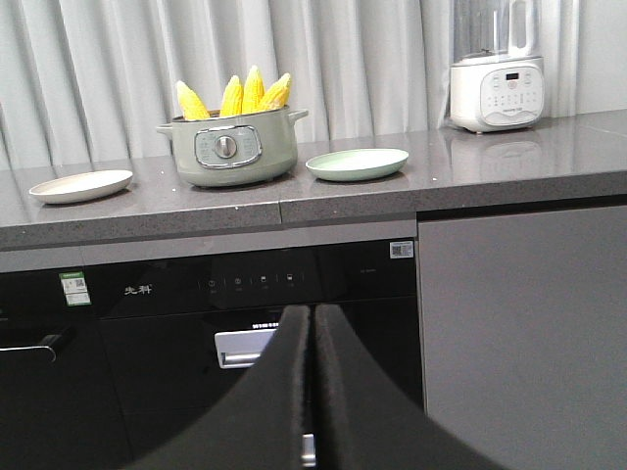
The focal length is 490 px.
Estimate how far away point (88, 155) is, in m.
1.487
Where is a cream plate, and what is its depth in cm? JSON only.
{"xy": [92, 190], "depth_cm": 94.1}
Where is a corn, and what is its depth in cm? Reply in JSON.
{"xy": [192, 108], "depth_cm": 99.5}
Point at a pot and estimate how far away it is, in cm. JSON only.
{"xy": [242, 149], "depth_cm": 88.3}
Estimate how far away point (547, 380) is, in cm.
93.9
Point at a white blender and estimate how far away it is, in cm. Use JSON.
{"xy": [497, 78], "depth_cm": 114.5}
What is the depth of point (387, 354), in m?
0.940
